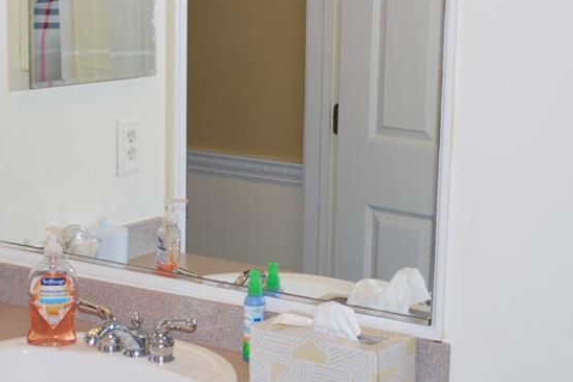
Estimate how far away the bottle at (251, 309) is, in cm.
205.6
